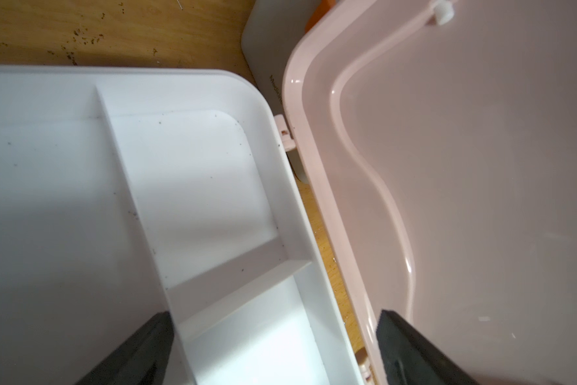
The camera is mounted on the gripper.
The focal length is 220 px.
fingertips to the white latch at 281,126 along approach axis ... 2.8 inches
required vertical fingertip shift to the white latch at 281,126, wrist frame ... 2.6 inches up
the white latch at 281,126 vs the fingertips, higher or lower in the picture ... higher
